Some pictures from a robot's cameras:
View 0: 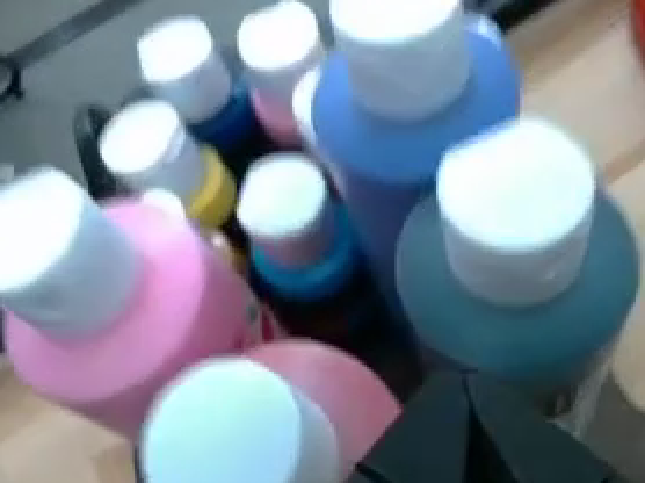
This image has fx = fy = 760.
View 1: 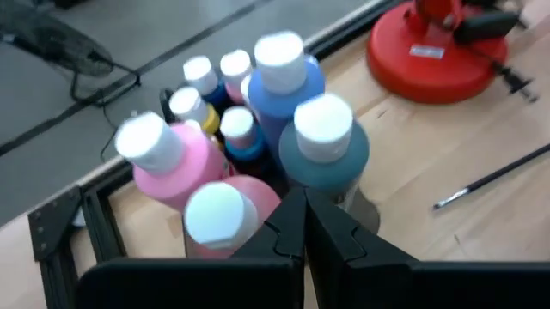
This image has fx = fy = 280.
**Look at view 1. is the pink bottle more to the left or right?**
left

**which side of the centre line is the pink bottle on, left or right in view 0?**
left

